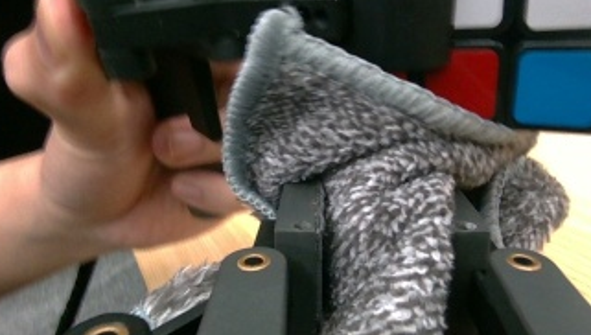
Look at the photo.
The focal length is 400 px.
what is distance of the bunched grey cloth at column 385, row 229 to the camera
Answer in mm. Roughly 71 millimeters.
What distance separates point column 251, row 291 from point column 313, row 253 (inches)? Estimated: 0.5 inches.
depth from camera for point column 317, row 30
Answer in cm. Looks like 7.9 centimeters.
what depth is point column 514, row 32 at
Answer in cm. Around 7.6 centimeters.
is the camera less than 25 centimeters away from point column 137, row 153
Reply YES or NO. YES
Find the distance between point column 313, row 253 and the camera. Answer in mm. Its depth is about 70 millimeters.
